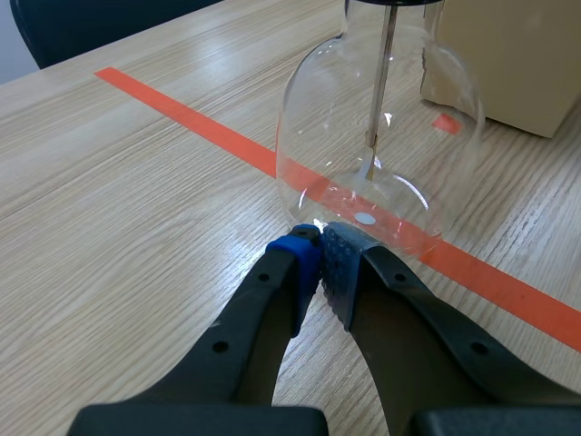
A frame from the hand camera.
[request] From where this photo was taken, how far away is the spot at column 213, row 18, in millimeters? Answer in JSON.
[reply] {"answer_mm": 452}
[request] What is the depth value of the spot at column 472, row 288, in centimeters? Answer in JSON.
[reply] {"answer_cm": 17.0}
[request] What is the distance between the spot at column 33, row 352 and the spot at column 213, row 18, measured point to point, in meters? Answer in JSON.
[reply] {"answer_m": 0.434}
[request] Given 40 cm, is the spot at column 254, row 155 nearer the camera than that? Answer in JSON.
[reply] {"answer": true}
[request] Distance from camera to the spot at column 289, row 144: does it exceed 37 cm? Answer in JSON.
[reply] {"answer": false}
